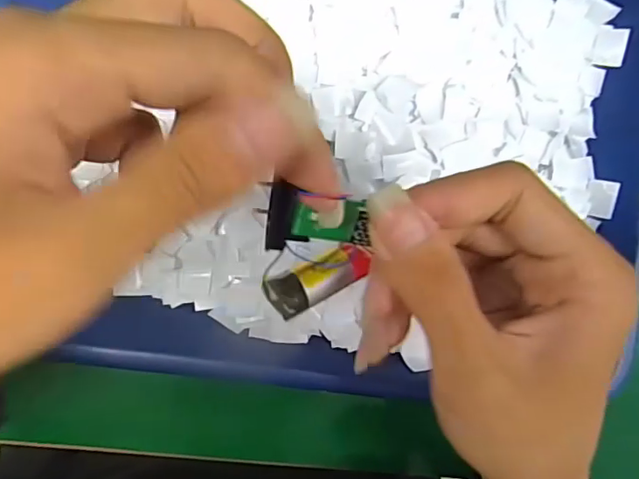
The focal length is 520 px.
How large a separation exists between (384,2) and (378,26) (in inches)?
0.51

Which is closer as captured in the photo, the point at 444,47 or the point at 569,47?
the point at 444,47

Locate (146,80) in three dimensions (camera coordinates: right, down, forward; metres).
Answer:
(-0.036, -0.033, 0.107)

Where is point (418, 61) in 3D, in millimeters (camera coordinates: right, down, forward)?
(48, -87, 251)

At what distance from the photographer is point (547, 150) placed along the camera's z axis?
282 millimetres

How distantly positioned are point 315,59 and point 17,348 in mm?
194

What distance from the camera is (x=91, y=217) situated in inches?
4.00

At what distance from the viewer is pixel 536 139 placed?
27.7 cm

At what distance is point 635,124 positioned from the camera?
0.923ft

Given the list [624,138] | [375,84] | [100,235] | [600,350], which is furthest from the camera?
[624,138]

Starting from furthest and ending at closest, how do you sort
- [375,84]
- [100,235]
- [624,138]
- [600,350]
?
[624,138]
[375,84]
[600,350]
[100,235]

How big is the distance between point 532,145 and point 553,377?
0.157 m

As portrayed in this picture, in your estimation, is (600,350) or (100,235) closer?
(100,235)

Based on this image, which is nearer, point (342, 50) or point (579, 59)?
point (342, 50)

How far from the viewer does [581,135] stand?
295 millimetres

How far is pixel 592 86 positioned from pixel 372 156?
0.144 metres

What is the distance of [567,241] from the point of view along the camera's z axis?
150 millimetres

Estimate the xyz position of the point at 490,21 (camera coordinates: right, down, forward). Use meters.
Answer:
(0.088, -0.113, 0.266)

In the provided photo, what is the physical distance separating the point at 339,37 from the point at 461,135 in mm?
78

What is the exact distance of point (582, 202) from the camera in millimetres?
291

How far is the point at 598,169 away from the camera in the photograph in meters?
0.292

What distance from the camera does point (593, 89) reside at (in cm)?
29.5

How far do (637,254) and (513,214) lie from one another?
0.163 m
